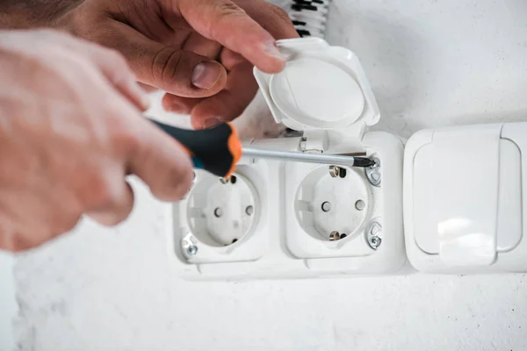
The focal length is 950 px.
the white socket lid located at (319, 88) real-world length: 76 millimetres.
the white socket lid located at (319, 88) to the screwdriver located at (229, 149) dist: 140 millimetres.
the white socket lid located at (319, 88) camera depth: 557 millimetres.
